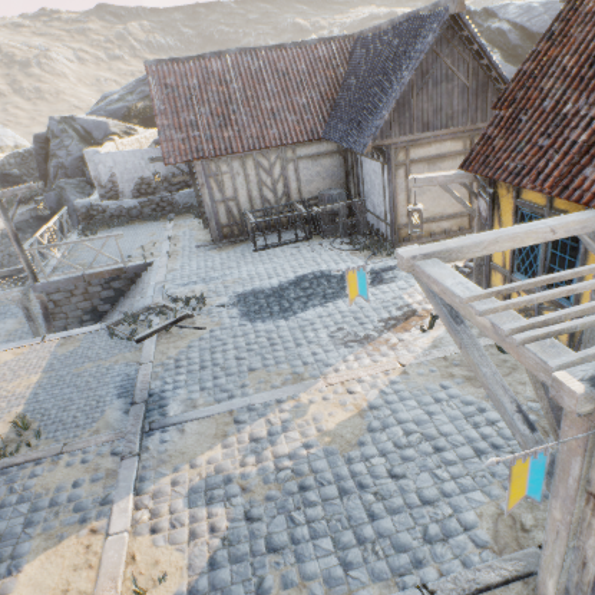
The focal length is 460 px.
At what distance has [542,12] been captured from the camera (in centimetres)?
2659

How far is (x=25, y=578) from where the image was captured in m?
5.61

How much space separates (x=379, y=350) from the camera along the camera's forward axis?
8942 mm

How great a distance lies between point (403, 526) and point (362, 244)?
10273 millimetres

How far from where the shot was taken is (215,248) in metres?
16.4

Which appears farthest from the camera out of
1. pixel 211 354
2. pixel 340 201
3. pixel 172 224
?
pixel 172 224

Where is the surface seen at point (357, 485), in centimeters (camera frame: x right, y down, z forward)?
(82, 255, 605)

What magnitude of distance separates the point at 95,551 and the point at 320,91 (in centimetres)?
1562

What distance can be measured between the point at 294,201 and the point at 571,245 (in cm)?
1064

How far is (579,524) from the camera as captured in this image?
3.26 meters

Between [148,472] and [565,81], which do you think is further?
[565,81]

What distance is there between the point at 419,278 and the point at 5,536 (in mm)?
6461

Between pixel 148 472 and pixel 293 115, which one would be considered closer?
pixel 148 472

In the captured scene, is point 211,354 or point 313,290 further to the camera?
point 313,290

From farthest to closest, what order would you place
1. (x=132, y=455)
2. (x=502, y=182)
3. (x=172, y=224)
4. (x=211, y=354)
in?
(x=172, y=224)
(x=211, y=354)
(x=502, y=182)
(x=132, y=455)

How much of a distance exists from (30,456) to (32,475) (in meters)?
0.50

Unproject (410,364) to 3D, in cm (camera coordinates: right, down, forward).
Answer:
(211, 126, 834)

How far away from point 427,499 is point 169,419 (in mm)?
4543

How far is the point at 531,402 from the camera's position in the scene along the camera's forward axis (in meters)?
6.96

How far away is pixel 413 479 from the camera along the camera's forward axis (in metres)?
5.99

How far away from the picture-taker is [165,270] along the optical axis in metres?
14.9

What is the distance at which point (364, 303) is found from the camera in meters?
10.9

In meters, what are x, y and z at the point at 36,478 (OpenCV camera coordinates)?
(-4.03, 2.82, 7.20)
